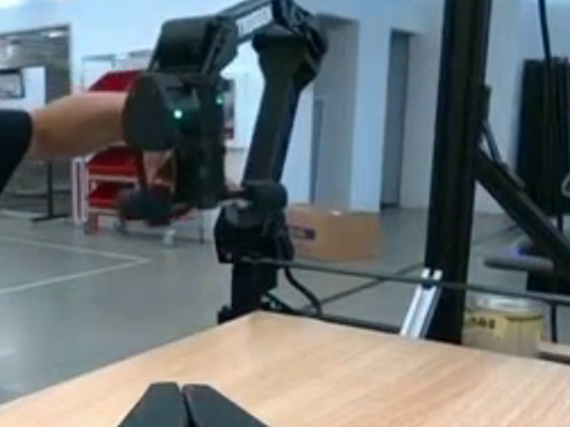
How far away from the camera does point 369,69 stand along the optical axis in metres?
5.229

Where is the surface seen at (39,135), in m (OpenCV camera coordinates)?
(-0.267, -0.087, 0.781)

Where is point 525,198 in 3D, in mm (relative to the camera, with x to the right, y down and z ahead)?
(225, -11, 781)

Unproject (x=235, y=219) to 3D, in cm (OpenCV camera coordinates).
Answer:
(-6.5, 0.8, 93.0)

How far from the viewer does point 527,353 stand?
0.716 m

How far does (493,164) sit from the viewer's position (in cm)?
79.1

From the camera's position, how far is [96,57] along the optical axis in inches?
192.58

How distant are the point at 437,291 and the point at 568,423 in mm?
498

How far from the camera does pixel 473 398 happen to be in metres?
0.337

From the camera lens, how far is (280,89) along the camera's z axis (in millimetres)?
918

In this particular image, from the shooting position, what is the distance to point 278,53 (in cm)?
91.0

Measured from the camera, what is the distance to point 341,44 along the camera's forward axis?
517.0 cm

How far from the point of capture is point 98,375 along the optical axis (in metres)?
0.338
